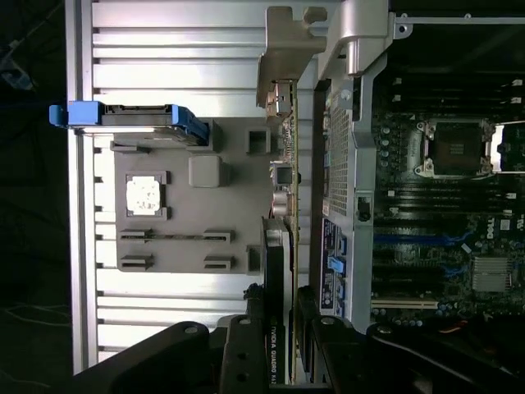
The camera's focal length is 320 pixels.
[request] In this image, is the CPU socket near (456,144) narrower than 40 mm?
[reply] nope
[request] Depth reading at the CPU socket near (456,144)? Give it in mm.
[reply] 403
